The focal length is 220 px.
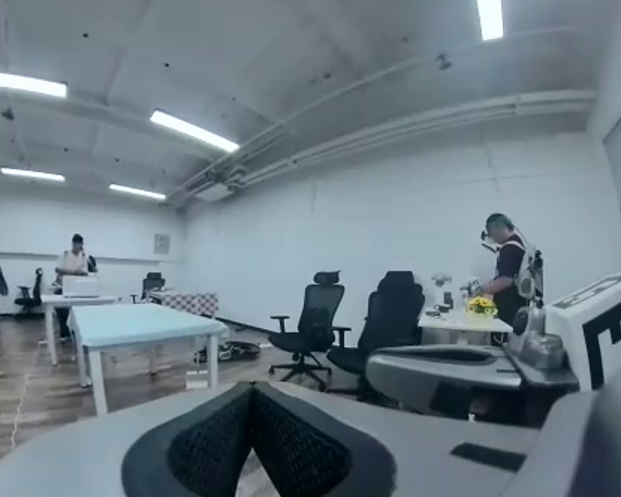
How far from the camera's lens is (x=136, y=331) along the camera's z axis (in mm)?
859

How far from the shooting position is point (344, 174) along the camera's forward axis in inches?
132.61

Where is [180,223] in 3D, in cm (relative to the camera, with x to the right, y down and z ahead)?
(-358.5, -76.7, 558.9)

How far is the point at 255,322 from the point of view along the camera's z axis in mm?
3969

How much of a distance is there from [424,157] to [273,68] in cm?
219.6

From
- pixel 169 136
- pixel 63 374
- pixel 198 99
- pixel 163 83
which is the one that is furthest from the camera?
pixel 169 136

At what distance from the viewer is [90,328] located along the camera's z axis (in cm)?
75.6

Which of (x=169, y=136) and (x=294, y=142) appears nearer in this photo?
(x=169, y=136)

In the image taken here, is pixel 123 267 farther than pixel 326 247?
Yes

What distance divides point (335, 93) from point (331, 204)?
1.538 meters

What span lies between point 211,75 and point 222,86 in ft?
0.732

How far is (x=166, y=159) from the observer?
12.339 feet

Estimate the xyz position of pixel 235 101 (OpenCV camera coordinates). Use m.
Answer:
(-0.991, -2.232, 2.946)

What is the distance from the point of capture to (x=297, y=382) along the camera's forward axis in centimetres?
200.0

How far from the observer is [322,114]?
320.9cm

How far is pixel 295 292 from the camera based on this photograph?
3.583 m

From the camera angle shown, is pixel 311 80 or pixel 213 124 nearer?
pixel 311 80

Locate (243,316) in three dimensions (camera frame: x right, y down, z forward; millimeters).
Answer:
(-1288, 1344, 4141)

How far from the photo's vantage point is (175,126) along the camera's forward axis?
2170 mm

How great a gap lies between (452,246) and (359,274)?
1.178m

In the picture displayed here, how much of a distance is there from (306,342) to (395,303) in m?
0.901

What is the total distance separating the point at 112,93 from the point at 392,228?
416.9cm

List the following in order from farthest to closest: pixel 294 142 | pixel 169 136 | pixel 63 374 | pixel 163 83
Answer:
pixel 294 142 → pixel 169 136 → pixel 163 83 → pixel 63 374
